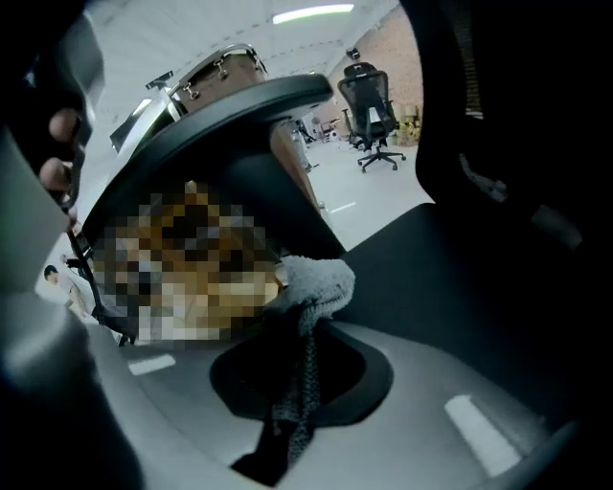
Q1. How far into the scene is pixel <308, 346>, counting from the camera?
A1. 9cm, roughly.

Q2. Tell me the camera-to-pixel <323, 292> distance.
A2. About 10cm from the camera.

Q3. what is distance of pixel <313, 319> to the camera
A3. The depth is 10cm.

